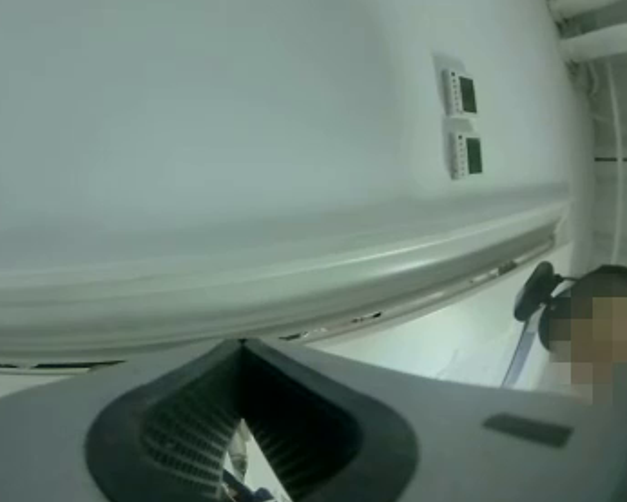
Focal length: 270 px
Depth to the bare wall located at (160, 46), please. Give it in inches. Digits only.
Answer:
8.8
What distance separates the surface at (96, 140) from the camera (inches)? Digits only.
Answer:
8.6
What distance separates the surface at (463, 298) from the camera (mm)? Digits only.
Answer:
534
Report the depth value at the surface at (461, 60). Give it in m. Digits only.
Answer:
0.439
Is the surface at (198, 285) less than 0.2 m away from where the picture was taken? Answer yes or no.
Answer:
no
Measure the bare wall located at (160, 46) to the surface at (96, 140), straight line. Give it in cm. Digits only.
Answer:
13.5
